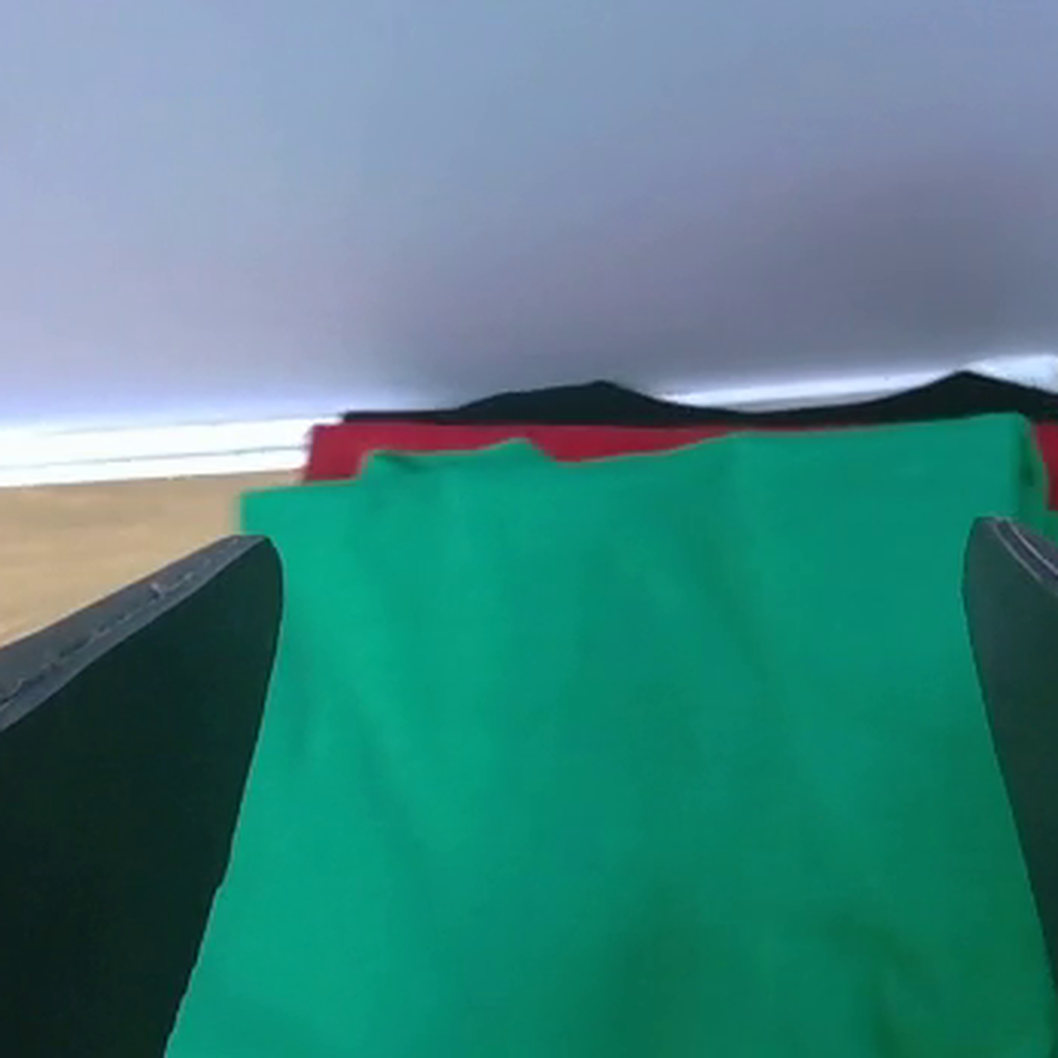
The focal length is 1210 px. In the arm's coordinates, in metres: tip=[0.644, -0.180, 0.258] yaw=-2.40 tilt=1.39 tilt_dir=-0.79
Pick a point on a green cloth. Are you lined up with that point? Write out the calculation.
Green cloth: pixel (630, 822)
Spot straight below the gripper: (763, 779)
Offset right in the picture: about -0.030 m
Offset up in the picture: about -0.008 m
Picture right, in the arm's axes = (cos(yaw), sin(yaw)) = (cos(-2.40), sin(-2.40)) = (-0.737, -0.675)
Picture up, in the arm's axes = (-sin(yaw), cos(yaw)) = (0.675, -0.737)
Move = offset right * picture right + offset up * picture up = -0.030 * (-0.737, -0.675) + (-0.008) * (0.675, -0.737) = (0.017, 0.026) m
Goal = tip + move = (0.644, -0.180) + (0.017, 0.026) = (0.661, -0.154) m
Length of the move = sqrt(0.017^2 + 0.026^2) = 0.031 m
Lined up (within 0.02 m)? 0.031 >= 0.02, so no
